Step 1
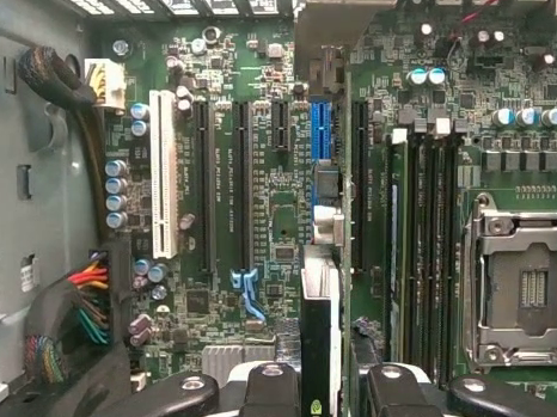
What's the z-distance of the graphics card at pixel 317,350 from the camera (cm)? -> About 12.5 centimetres.
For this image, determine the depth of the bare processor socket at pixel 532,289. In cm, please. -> About 24.8 centimetres.
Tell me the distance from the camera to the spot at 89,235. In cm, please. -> About 25.3 centimetres.
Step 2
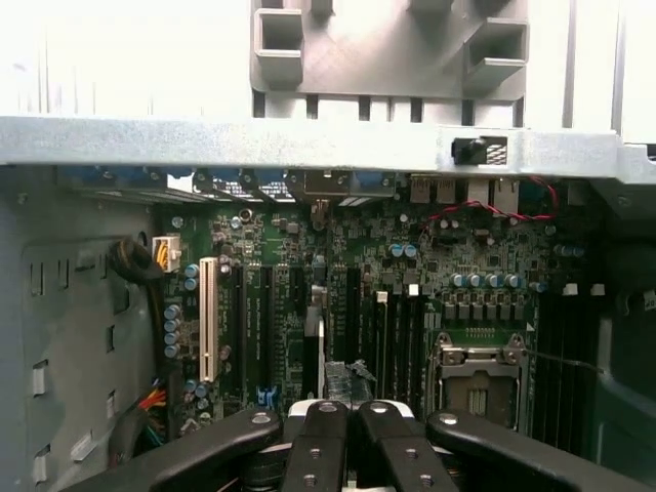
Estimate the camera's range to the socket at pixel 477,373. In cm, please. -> About 29.7 centimetres.
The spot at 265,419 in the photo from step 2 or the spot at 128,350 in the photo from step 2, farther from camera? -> The spot at 128,350 in the photo from step 2.
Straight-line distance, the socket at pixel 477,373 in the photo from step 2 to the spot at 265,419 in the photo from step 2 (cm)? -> About 23.8 centimetres.
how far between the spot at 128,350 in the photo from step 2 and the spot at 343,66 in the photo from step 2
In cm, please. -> About 24.7 centimetres.
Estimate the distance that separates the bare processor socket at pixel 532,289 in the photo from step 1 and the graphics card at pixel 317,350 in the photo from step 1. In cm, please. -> About 17.7 centimetres.
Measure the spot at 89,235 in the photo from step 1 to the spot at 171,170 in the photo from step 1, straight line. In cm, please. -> About 5.6 centimetres.
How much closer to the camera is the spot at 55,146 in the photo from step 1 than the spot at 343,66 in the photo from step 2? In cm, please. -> 8.4 centimetres.
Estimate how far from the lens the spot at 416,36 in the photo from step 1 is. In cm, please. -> About 23.8 centimetres.
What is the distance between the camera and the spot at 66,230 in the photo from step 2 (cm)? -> About 18.6 centimetres.
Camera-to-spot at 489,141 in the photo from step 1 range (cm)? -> About 24.3 centimetres.
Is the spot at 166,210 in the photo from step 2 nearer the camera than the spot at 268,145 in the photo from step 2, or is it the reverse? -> The spot at 268,145 in the photo from step 2.
